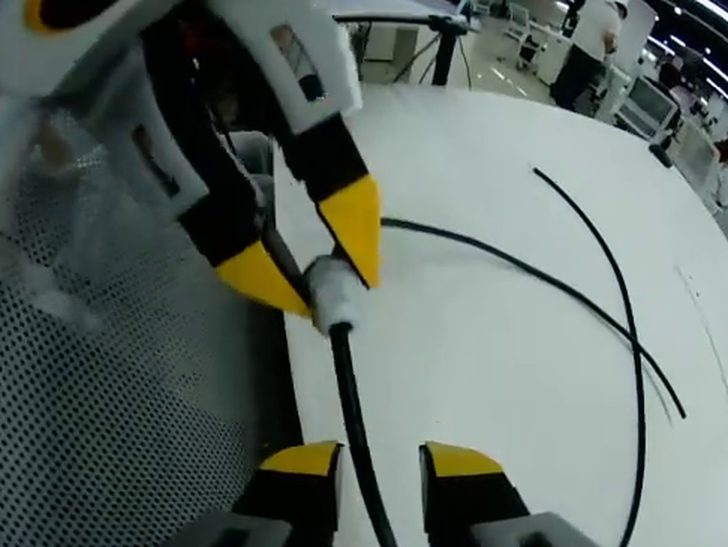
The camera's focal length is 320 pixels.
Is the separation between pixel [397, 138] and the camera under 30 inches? Yes
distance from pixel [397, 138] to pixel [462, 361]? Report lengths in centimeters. The vector from pixel [397, 138] to pixel [462, 361] has a length of 29.6 centimeters.
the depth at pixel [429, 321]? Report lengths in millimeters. The distance between the lens and pixel [429, 321] is 238 millimeters.
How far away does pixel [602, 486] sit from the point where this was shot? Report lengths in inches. From where the picture was taken, pixel [602, 486] is about 6.1 inches away.
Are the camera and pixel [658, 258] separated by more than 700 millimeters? No
